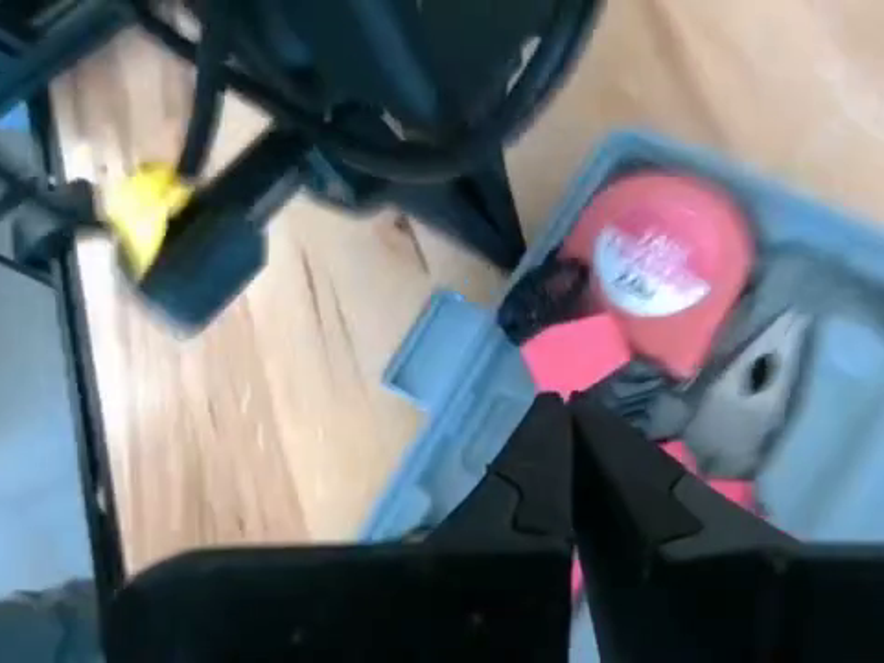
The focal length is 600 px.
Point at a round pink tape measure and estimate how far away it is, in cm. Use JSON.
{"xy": [660, 238], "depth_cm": 18.1}
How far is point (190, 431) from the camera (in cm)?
24.1
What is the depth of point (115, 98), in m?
0.300
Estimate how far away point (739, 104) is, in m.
0.201
